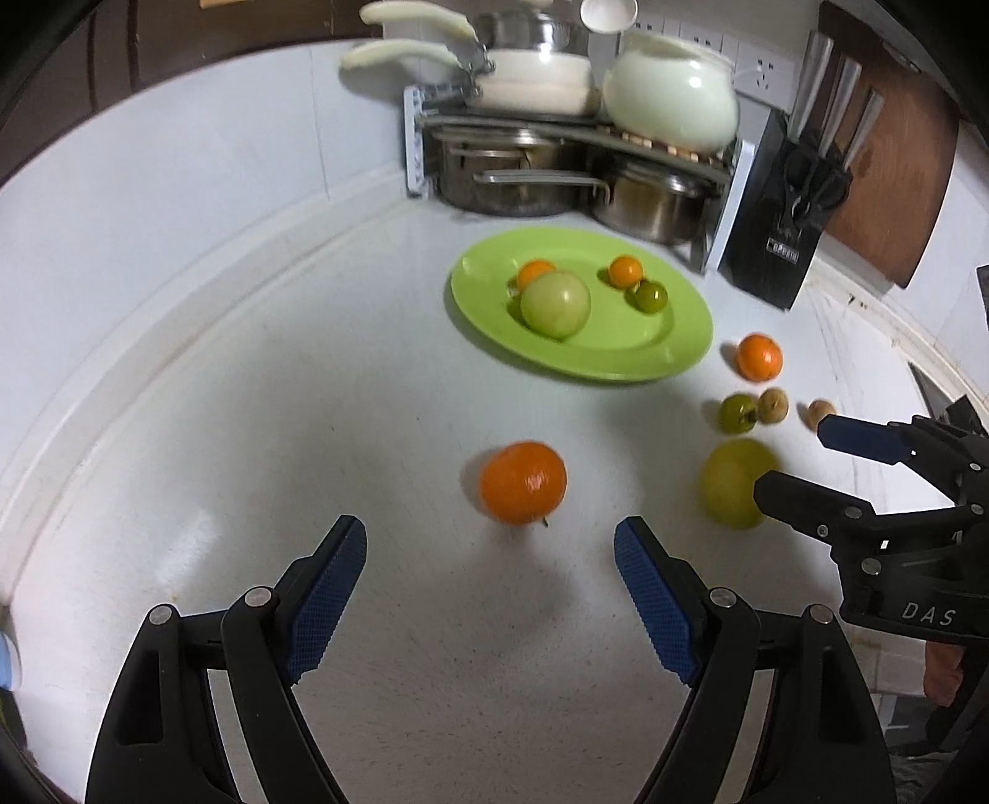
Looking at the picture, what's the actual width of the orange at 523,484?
around 4.0 cm
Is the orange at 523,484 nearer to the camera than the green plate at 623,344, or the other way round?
the orange
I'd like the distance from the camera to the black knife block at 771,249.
around 30.4 cm
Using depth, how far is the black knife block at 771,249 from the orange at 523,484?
around 39.2 cm
